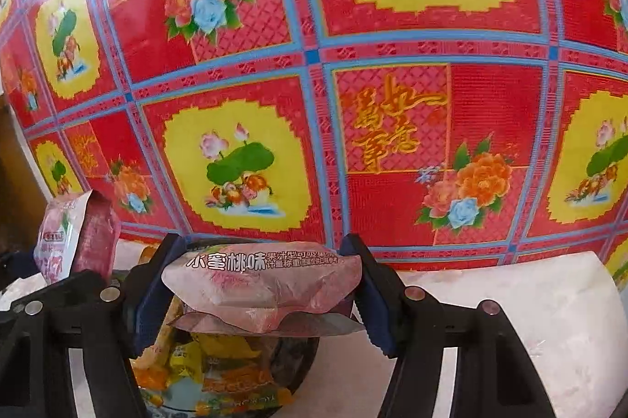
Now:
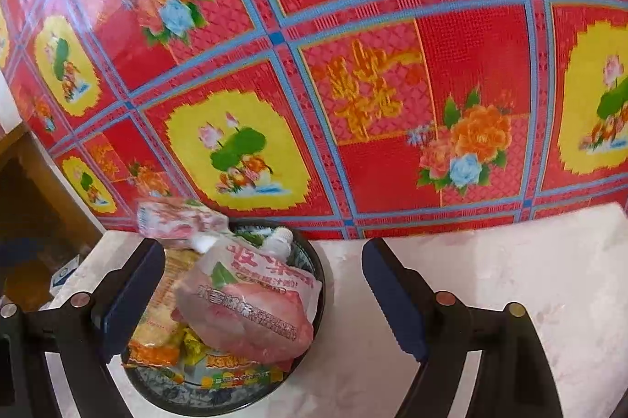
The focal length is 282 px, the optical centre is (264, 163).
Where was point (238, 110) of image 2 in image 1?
[251, 122]
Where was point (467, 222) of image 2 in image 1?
[454, 262]
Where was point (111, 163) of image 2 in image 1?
[91, 156]
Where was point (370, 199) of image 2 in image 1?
[366, 232]
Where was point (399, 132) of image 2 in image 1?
[410, 169]
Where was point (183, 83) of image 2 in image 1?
[197, 84]
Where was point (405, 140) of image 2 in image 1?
[414, 178]
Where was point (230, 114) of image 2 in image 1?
[241, 125]
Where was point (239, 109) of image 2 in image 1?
[253, 122]
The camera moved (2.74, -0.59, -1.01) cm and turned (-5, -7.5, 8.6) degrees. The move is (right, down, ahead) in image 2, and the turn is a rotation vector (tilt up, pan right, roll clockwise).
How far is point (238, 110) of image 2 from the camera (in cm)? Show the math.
In image 1: (251, 122)
Lens distortion: small
With the camera's turn undone = (251, 122) rotated by (5, 7.5, -8.6) degrees = (280, 96)
Parallax in x = 280 - 238 = 42 px
Pixels from centre = 280 - 264 = 16 px
Depth = (focal length * move right - pixels from centre * move ahead) / parallax = (282 * 2.74 - 16 * (-1.01)) / 42 = (772.68 - (-16.16)) / 42 = 788.84 / 42 = 18.8 cm
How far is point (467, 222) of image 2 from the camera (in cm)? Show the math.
In image 1: (454, 262)
Lens distortion: too large to triangulate
Depth by eye: about 16.6 cm
